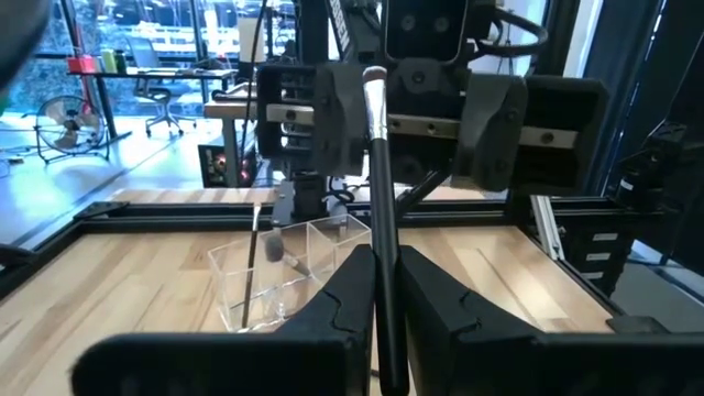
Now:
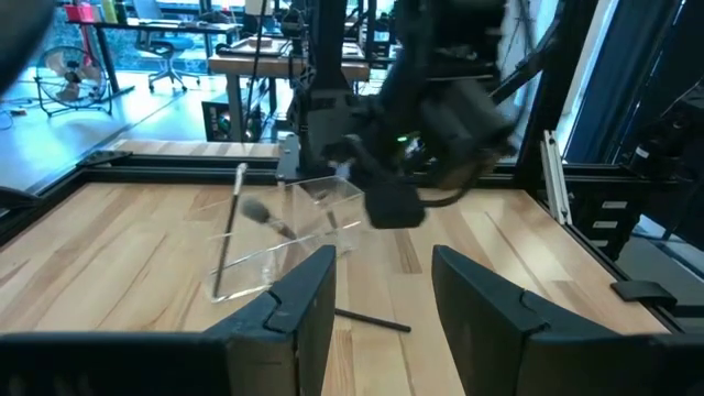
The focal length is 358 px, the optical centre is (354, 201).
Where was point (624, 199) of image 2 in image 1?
[614, 231]
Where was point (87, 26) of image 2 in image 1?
[87, 77]
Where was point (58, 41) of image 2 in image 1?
[59, 90]
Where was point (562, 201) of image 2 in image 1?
[553, 237]
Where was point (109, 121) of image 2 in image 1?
[106, 166]
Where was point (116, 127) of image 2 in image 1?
[113, 172]
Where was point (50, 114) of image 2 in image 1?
[47, 162]
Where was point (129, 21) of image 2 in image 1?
[128, 70]
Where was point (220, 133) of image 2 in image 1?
[216, 175]
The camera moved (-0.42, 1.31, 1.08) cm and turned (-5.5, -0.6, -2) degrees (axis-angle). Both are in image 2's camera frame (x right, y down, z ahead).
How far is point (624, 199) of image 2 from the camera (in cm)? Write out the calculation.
In image 1: (614, 231)
Lens distortion: small
Corrected for the turn = (614, 231) rotated by (5.5, 0.6, 2) degrees = (618, 206)
Disparity in y = 206 − 199 = 7 px, too small to triangulate
Depth ≈ 63.6 cm
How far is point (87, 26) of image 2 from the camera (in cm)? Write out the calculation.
In image 1: (87, 77)
Lens distortion: small
Corrected for the turn = (87, 77) rotated by (5.5, 0.6, 2) degrees = (87, 29)
Disparity in y = 29 − 26 = 3 px, too small to triangulate
Depth ≈ 336.5 cm
